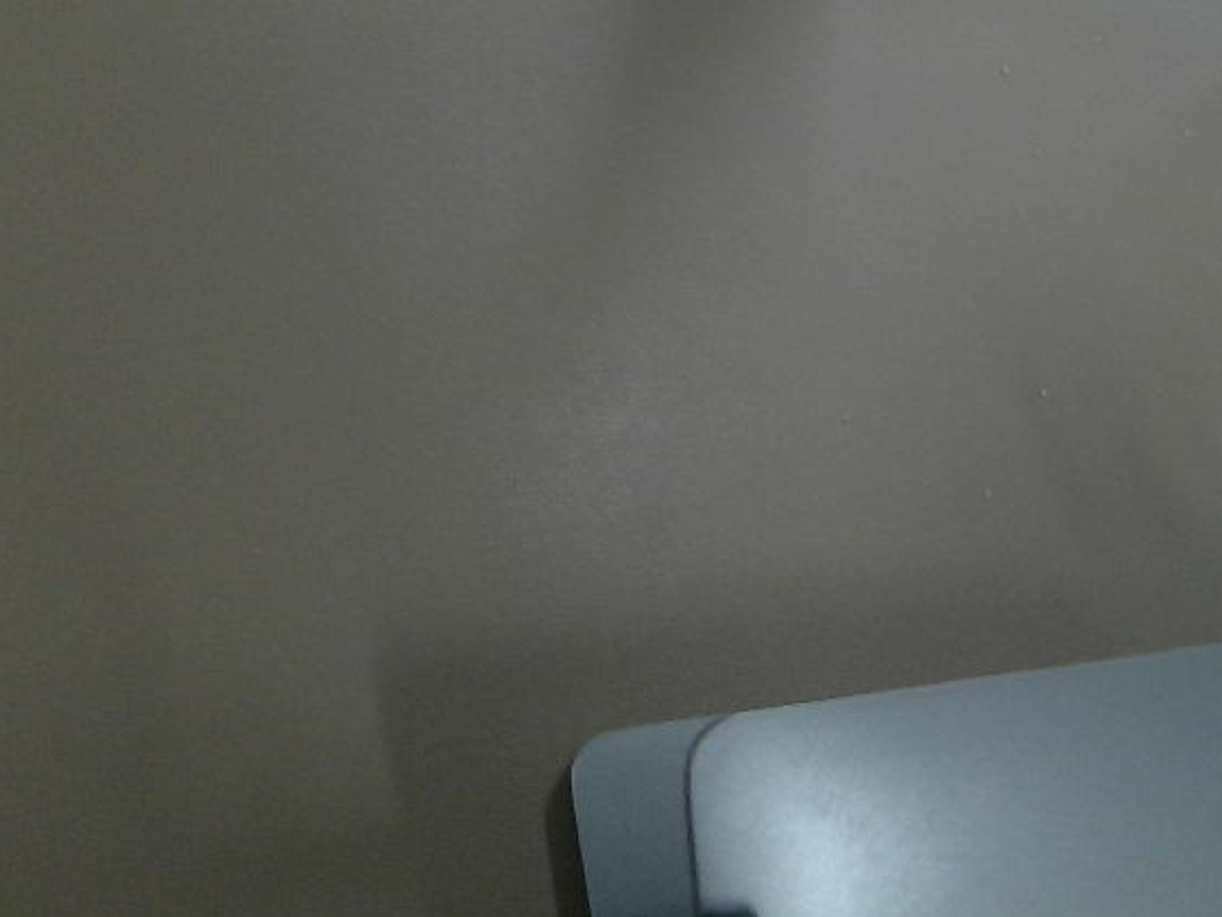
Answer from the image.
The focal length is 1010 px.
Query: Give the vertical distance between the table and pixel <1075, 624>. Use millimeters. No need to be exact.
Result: 0
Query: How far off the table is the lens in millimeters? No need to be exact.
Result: 216
